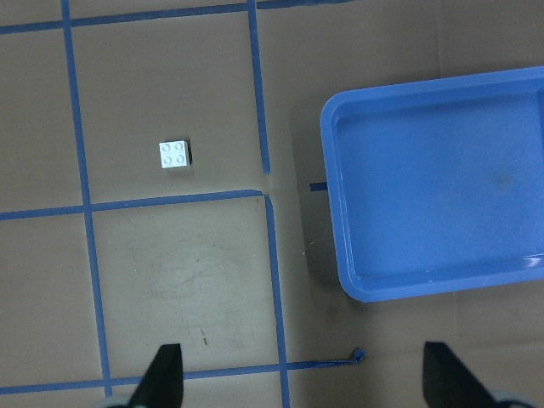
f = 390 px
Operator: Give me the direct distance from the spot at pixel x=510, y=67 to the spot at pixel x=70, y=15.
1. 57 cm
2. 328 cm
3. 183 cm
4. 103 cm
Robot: 1.
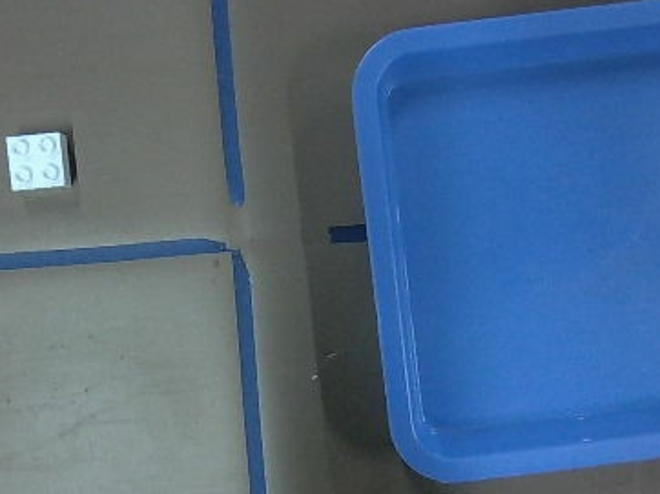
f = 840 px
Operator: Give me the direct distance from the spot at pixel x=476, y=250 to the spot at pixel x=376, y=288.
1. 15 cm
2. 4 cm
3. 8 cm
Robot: 3.
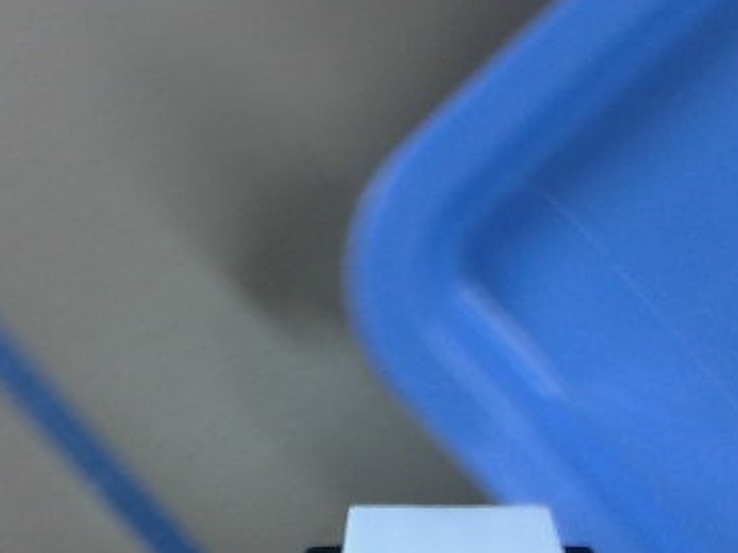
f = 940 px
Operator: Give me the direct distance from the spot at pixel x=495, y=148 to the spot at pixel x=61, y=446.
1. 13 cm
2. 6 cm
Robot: 1.
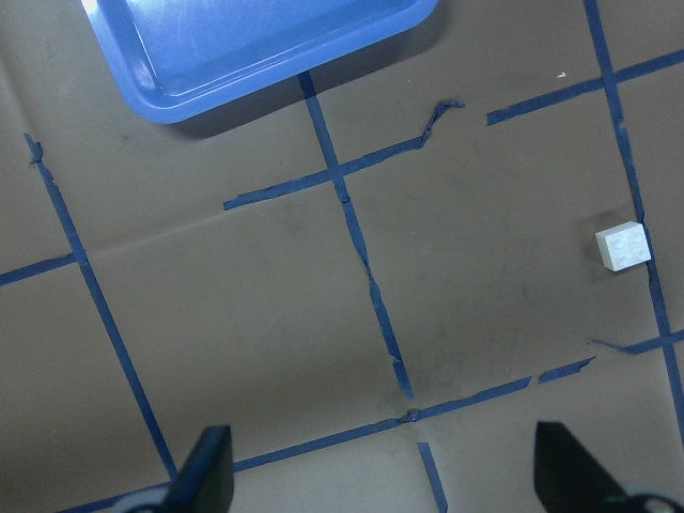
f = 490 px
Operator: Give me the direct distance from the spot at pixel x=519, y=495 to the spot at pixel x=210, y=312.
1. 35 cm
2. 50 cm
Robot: 1.
